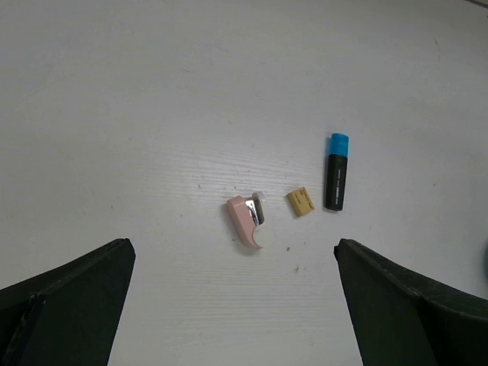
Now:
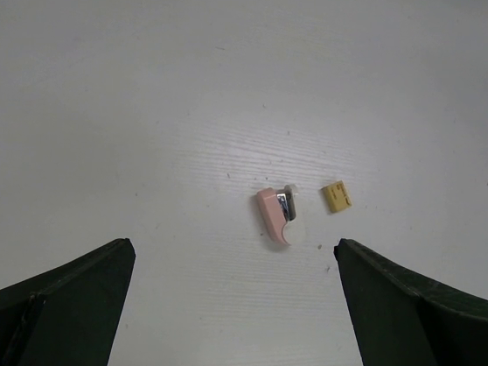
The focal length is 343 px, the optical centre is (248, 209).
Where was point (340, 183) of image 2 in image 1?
[303, 189]
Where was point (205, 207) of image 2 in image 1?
[179, 217]
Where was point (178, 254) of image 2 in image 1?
[155, 262]
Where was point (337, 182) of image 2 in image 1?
[300, 188]
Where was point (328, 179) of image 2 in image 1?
[291, 186]
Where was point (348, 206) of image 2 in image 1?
[311, 209]
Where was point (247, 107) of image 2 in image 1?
[213, 123]
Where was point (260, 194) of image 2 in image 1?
[230, 202]
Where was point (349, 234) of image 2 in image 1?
[314, 235]
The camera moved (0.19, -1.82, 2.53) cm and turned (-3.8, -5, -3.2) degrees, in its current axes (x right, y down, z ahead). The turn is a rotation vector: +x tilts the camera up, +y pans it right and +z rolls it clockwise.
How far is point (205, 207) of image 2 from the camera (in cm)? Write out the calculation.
Same point in image 1: (179, 217)
Lens distortion: small
Without the rotation = (179, 217) rotated by (3.8, 5, 3.2) degrees = (210, 191)
Disparity in y = 191 - 207 = -16 px
Pixels from centre = 191 - 209 = -18 px
Depth = (focal length * move down - pixels from centre * move ahead) / disparity = (343 * (-1.82) - (-18) * 2.53) / (-16) = (-624.26 - (-45.54)) / (-16) = -578.72 / (-16) = 36.2 cm
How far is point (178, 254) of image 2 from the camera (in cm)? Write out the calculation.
Same point in image 1: (155, 262)
Lens distortion: small
Without the rotation = (155, 262) rotated by (3.8, 5, 3.2) degrees = (185, 234)
Disparity in y = 234 - 254 = -20 px
Pixels from centre = 234 - 209 = 25 px
Depth = (focal length * move down - pixels from centre * move ahead) / disparity = (343 * (-1.82) - 25 * 2.53) / (-20) = (-624.26 - 63.25) / (-20) = -687.51 / (-20) = 34.4 cm
